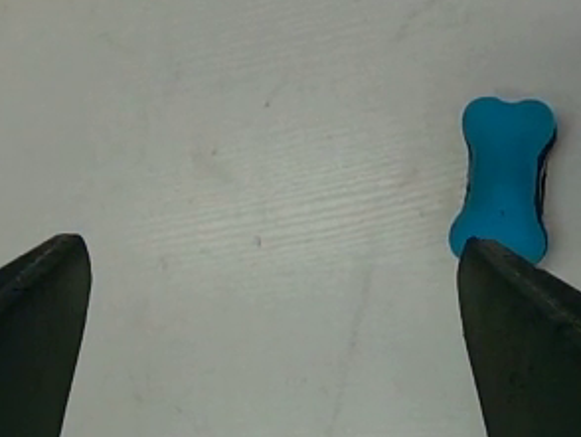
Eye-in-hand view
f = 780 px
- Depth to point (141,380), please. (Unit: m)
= 0.396
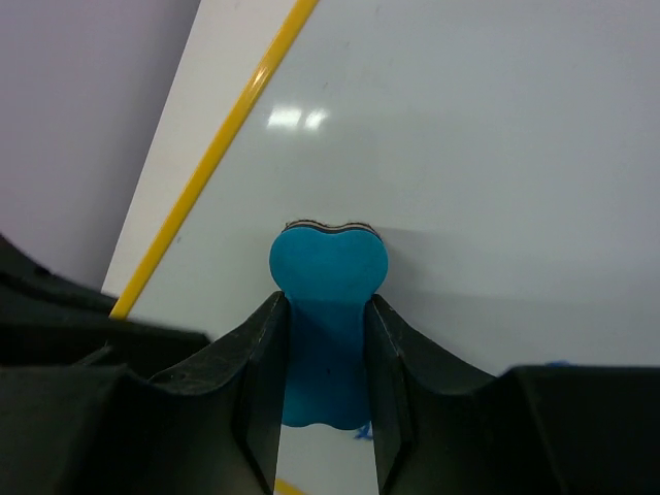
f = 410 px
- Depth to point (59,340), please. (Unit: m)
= 0.153
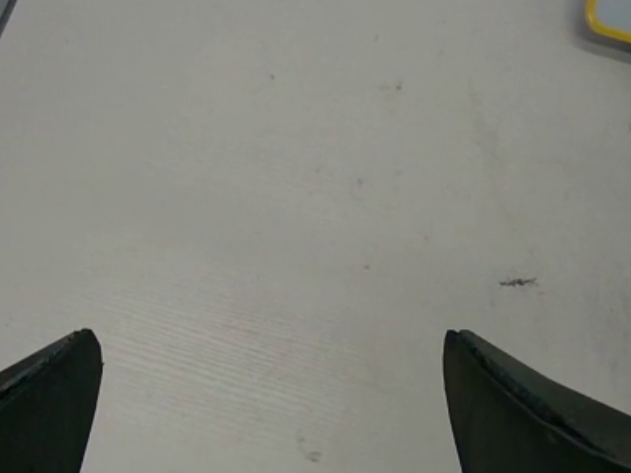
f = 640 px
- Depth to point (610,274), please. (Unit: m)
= 0.469
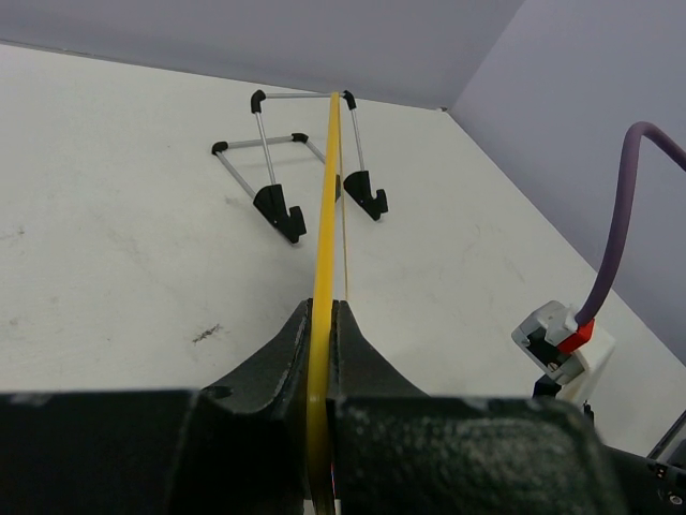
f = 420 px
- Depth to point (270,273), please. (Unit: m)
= 0.424
